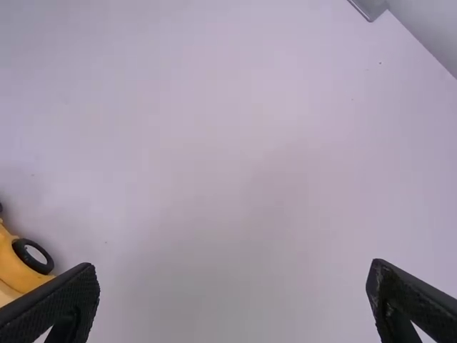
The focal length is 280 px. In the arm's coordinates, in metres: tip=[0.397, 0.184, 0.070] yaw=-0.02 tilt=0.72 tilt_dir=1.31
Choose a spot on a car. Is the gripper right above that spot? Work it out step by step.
Car: pixel (21, 268)
Going straight down, the gripper lands at: (201, 260)
Offset right in the image ≈ -0.101 m
Offset up in the image ≈ -0.002 m
Image right, in the arm's axes = (cos(yaw), sin(yaw)) = (cos(-0.02), sin(-0.02)) = (1.000, -0.020)
Image up, in the arm's axes = (-sin(yaw), cos(yaw)) = (0.020, 1.000)
Move = offset right * image right + offset up * image up = -0.101 * (1.000, -0.020) + (-0.002) * (0.020, 1.000) = (-0.101, 0.000) m
Target = tip + move = (0.397, 0.184) + (-0.101, 0.000) = (0.296, 0.184) m
Distance to move = sqrt((-0.101)^2 + 0.000^2) = 0.101 m
Lined up (within 0.02 m)? 0.101 >= 0.02, so no
